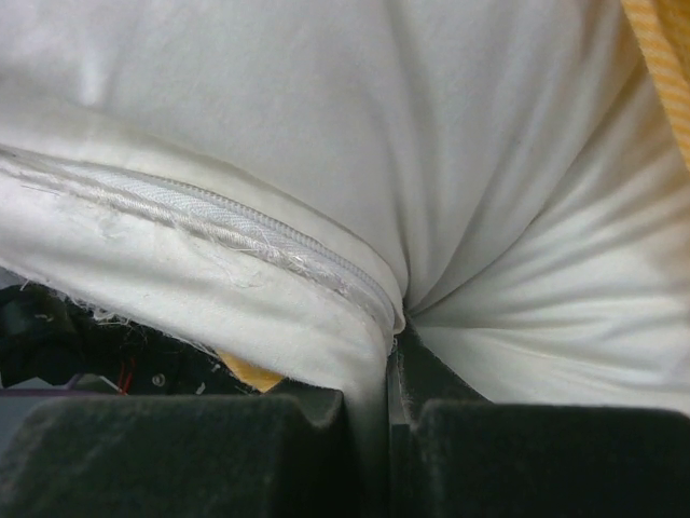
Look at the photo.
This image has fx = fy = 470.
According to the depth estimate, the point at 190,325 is 95 mm from the camera.
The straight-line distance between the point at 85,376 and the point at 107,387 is 30 mm.
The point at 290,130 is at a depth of 103 mm.
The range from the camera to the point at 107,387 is 533 mm.
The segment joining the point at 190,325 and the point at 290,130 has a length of 46 mm.
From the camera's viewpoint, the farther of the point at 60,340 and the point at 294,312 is the point at 60,340.
